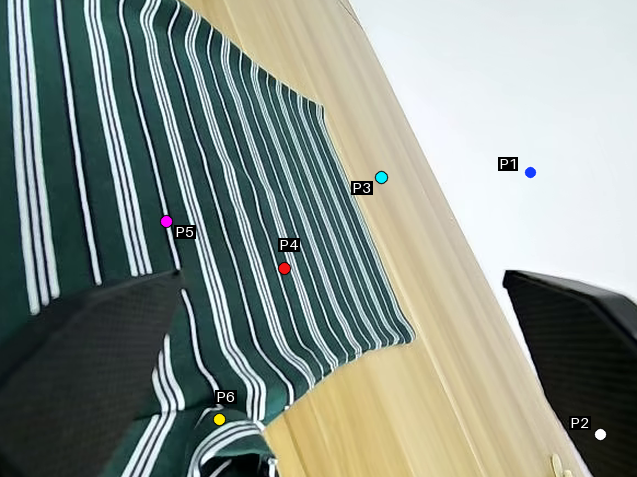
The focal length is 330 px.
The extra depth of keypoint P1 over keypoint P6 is 50.3 centimetres.
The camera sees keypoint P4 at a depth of 24.3 centimetres.
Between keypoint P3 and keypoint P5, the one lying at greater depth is keypoint P3.
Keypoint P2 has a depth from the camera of 5.8 centimetres.
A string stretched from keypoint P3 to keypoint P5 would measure 38.0 centimetres.
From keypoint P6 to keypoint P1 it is 69.2 centimetres.
